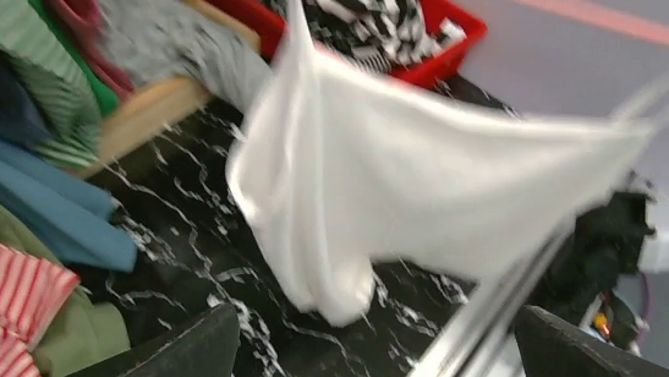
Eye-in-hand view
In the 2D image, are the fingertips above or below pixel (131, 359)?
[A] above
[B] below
A

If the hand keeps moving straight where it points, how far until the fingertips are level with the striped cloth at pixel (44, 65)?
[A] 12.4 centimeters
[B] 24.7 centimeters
B

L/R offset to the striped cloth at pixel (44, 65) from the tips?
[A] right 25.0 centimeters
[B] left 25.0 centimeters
B

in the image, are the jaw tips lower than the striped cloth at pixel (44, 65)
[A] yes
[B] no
A

